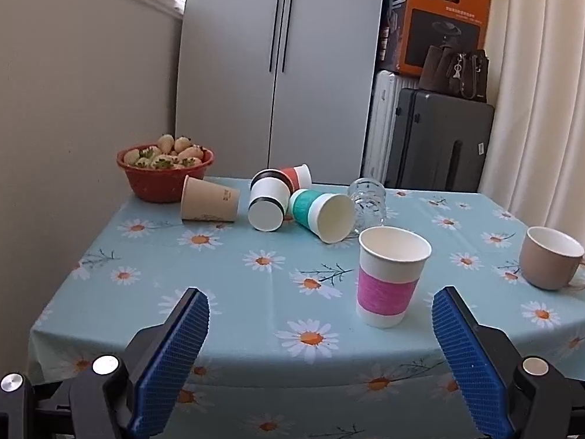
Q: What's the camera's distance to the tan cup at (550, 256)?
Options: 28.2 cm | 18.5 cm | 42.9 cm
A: 42.9 cm
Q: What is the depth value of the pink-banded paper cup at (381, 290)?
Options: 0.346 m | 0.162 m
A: 0.346 m
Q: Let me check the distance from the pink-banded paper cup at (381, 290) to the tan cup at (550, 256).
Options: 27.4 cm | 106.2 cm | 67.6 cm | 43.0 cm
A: 27.4 cm
